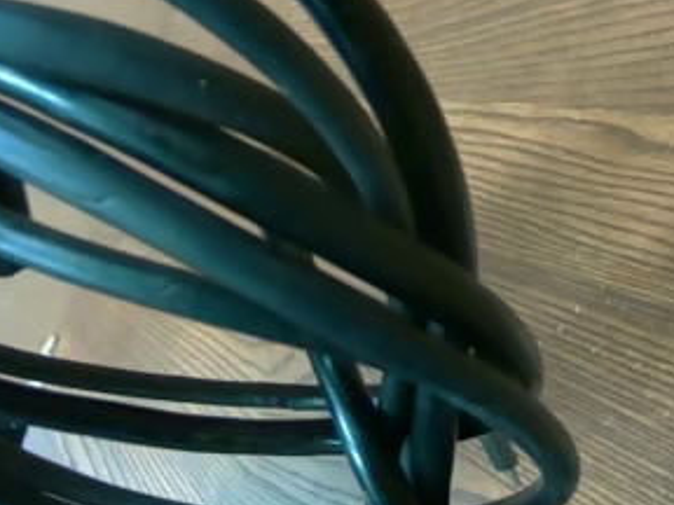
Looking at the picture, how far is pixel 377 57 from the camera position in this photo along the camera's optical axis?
0.070m

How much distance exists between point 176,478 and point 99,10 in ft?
1.773

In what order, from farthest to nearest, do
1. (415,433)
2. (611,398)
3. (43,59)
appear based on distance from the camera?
(611,398)
(415,433)
(43,59)

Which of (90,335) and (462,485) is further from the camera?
(90,335)

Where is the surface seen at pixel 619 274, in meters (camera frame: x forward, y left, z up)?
(0.286, -0.111, -0.009)

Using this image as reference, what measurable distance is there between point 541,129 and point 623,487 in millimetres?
166

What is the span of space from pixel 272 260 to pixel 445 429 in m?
0.032

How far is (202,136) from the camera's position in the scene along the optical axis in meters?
0.063

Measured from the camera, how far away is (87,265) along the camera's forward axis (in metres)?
0.066

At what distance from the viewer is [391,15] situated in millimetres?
489

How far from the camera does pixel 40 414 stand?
0.113 m

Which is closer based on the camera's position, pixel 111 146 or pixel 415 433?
pixel 111 146

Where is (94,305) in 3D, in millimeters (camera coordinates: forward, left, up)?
(828, 244, -55)

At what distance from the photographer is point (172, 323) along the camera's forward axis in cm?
64.2

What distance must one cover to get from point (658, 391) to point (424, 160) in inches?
8.67

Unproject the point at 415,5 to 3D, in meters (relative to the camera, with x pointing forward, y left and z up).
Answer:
(0.470, -0.050, 0.152)

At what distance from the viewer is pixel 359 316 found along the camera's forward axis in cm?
6.8

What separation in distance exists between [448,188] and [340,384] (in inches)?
0.98

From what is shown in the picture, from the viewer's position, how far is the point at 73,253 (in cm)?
6.6

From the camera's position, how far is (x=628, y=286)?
0.918ft

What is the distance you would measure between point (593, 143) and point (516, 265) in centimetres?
6.3

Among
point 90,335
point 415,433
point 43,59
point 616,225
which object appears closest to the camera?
point 43,59

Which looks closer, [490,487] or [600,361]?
[600,361]
